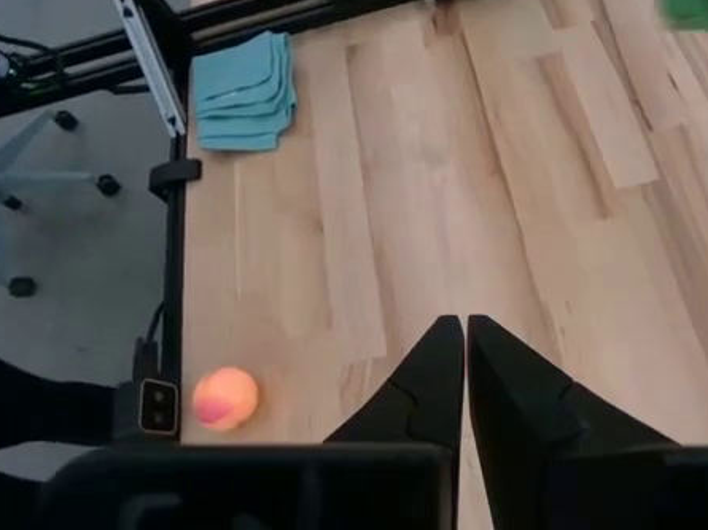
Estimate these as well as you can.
Query: From this photo, how wide is the teal cloth?
Result: 11.3 cm
Query: Does the small round peach-orange toy fruit or the teal cloth sit farther from the camera?
Result: The teal cloth
